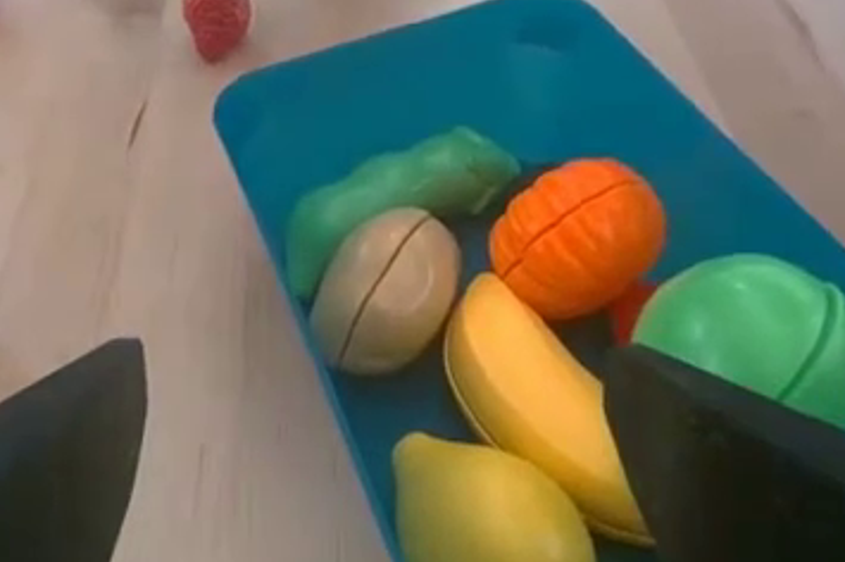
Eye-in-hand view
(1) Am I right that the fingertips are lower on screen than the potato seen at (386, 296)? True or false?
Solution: True.
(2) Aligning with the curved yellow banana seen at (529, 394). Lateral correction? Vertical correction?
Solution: In the plane at right angles to the fingers, the tool must move to align with the curved yellow banana seen at (529, 394) by 48 mm right and 52 mm down.
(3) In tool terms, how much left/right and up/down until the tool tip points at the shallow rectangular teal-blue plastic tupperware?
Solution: Pointing the fingers straight at the shallow rectangular teal-blue plastic tupperware calls for a shift of 61 mm right and 23 mm up.
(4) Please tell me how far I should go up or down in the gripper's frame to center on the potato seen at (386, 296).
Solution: The up/down offset of the potato seen at (386, 296) from the tool axis, in the tool frame, is 33 mm down.
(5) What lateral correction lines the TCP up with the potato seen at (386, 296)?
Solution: The side offset from the fingertips to the potato seen at (386, 296) works out to 11 mm right.
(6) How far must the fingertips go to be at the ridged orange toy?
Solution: The ridged orange toy lies roughly 134 mm from the fingertips.
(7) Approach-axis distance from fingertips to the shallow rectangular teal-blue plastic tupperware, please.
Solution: The along-axis distance from the fingertips to the shallow rectangular teal-blue plastic tupperware works out to 181 mm.
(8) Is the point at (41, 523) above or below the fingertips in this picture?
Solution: The point at (41, 523) appears below the fingertips in the picture.
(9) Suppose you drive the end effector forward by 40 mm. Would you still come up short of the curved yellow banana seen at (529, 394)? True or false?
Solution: true
